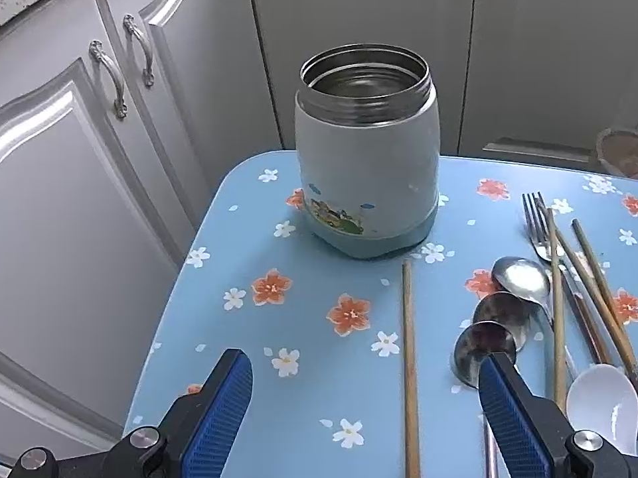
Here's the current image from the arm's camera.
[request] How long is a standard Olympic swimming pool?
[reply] An Olympic swimming pool is 50 metres long.
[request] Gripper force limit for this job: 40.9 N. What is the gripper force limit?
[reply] 40.9 N
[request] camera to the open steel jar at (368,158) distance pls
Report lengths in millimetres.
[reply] 236 mm
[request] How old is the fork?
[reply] Can't tell from a photo.
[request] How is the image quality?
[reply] The photo is evenly lit and clear enough to make things out, though a little soft.
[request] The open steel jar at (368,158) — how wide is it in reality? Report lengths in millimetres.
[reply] 93 mm
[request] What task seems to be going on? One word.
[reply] Sorting
